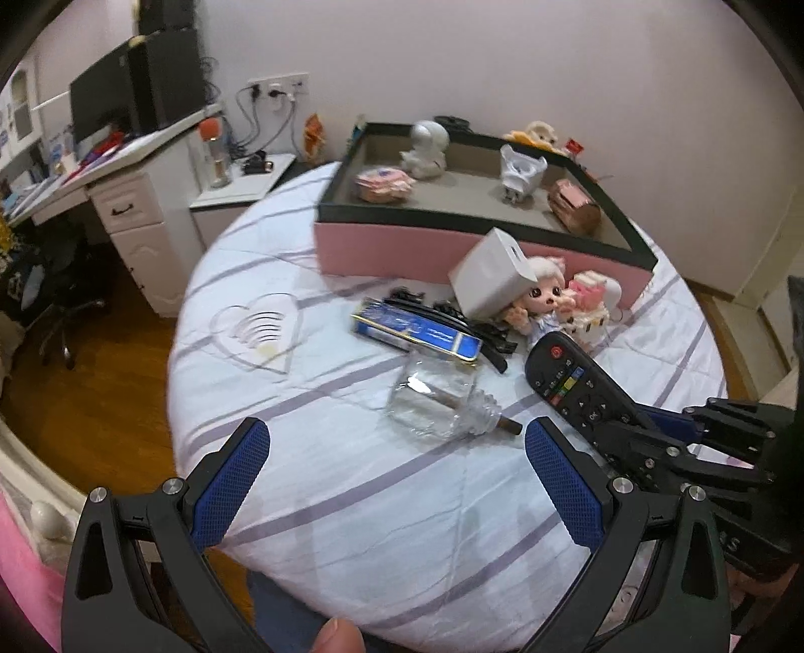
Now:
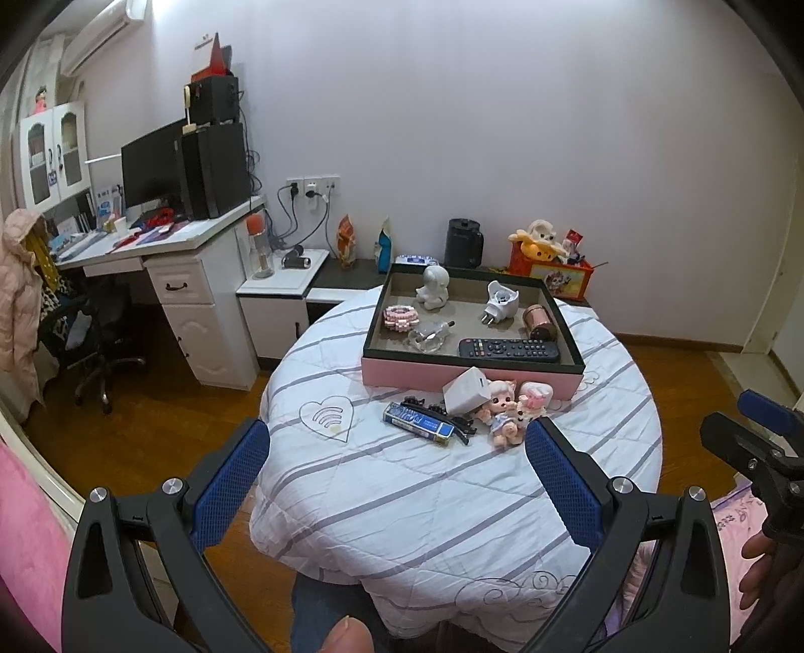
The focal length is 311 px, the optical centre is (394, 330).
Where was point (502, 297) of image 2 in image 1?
[520, 168]
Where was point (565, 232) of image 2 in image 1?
[565, 140]
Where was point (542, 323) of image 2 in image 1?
[583, 203]
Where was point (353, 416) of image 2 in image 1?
[299, 325]
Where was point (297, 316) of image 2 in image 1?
hidden
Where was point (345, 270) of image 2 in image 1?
hidden
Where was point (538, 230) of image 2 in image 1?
[537, 131]
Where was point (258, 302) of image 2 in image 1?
[215, 215]
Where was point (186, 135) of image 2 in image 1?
[133, 48]
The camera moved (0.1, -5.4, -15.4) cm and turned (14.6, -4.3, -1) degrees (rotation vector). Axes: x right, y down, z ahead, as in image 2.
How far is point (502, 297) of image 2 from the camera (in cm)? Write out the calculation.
Match in image 1: (520, 168)
Lens distortion: too large to triangulate
Depth by eye ≈ 50.5 cm
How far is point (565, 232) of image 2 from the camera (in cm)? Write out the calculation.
Match in image 1: (565, 140)
Lens distortion: too large to triangulate
Depth by eye ≈ 124.5 cm
